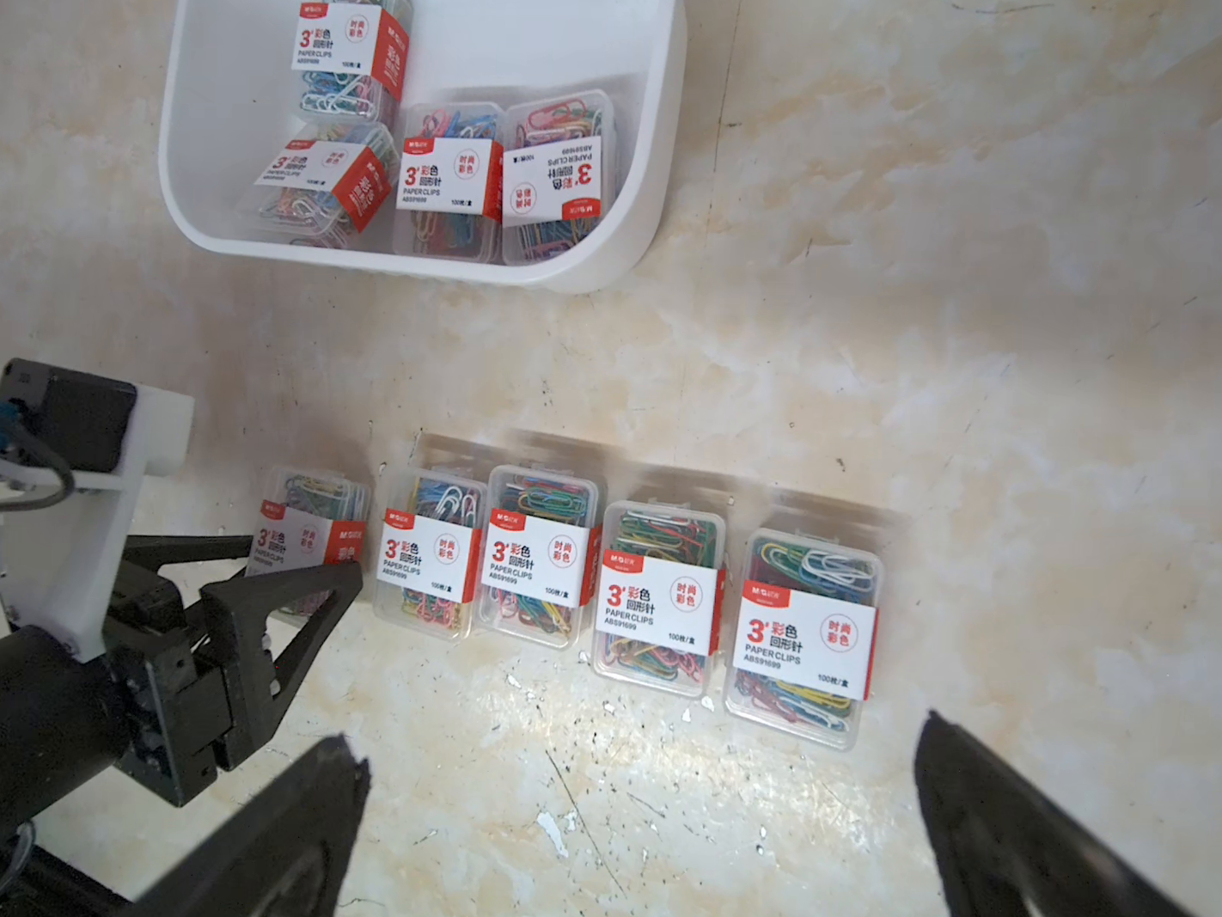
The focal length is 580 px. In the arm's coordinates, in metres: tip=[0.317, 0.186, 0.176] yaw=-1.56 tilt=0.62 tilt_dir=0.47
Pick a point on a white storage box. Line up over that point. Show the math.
White storage box: pixel (528, 26)
Spot straight below the gripper: (750, 610)
Gap right in the picture ≈ -0.110 m
Gap up in the picture ≈ 0.261 m
Picture right, in the arm's axes = (cos(yaw), sin(yaw)) = (cos(-1.56), sin(-1.56)) = (0.011, -1.000)
Picture up, in the arm's axes = (-sin(yaw), cos(yaw)) = (1.000, 0.011)
Move = gap right × picture right + gap up × picture up = -0.110 × (0.011, -1.000) + 0.261 × (1.000, 0.011) = (0.260, 0.113) m
New position = tip + move = (0.317, 0.186) + (0.260, 0.113) = (0.577, 0.299) m
Distance to move = √(0.260² + 0.113²) = 0.283 m
Lined up before the move (within 0.02 m)? 0.283 ≥ 0.02, so no
